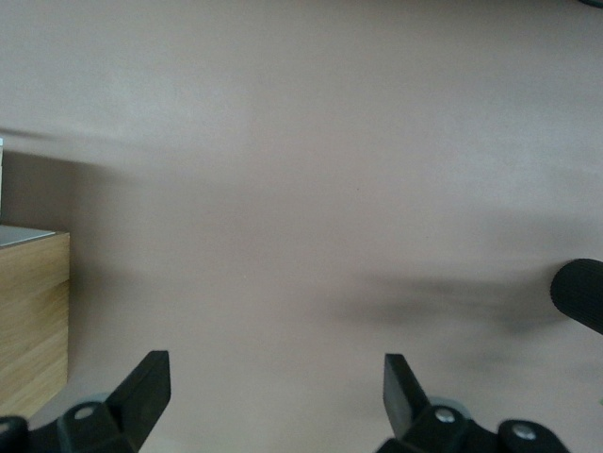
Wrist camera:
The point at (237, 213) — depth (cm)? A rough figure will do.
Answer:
Close to 55 cm.
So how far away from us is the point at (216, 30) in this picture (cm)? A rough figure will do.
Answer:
It's 52 cm away.
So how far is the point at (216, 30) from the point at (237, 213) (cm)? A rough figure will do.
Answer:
Roughly 26 cm.
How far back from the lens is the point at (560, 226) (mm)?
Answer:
That's 559 mm.
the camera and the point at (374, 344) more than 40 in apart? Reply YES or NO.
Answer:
NO
